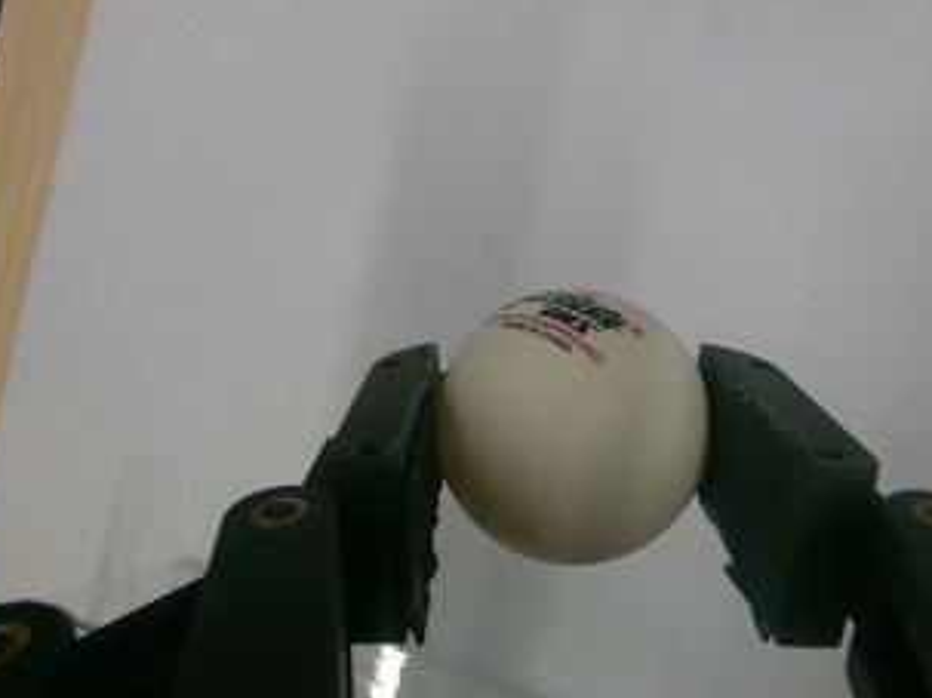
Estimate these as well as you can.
| width of the white ball | 3.2 cm. |
| camera-to-white ball distance | 7.2 cm. |
